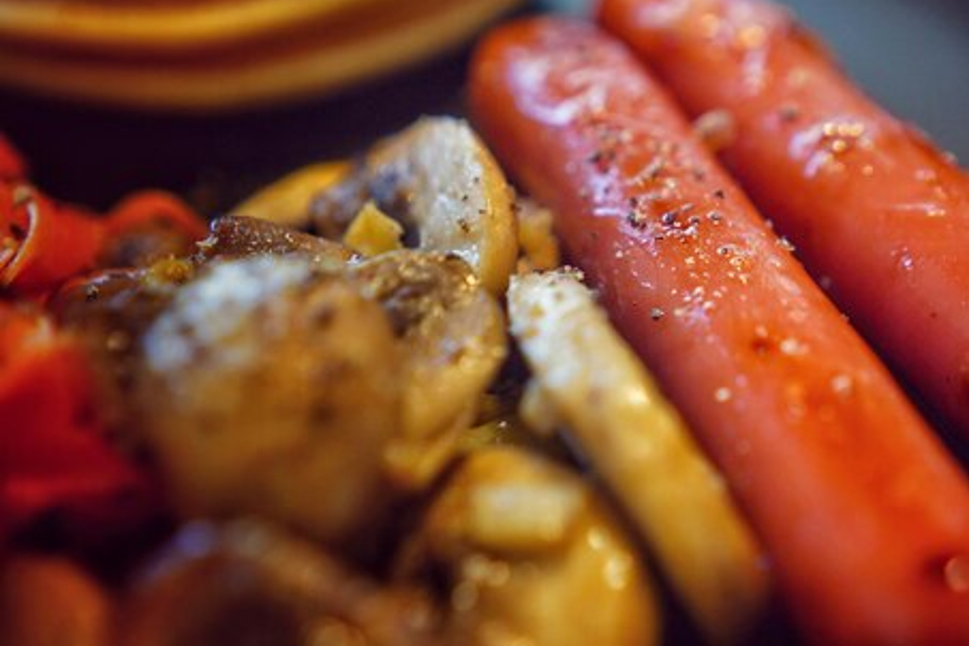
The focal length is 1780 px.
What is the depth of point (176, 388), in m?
0.18
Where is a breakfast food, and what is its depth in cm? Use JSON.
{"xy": [935, 266], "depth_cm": 20.9}
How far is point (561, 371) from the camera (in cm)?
18.7
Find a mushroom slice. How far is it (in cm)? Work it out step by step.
Pixel: (272, 394)
Edge pixels: (212, 264), (339, 540)
Span in the image = sqrt((339 - 212)^2 + (540 - 264)^2) = 304 px
Actual span: about 3.0 cm
Distance = focal length * actual span / span in the image = 1780 * 3.0 / 304 = 17.6 cm
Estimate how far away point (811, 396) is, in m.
0.19
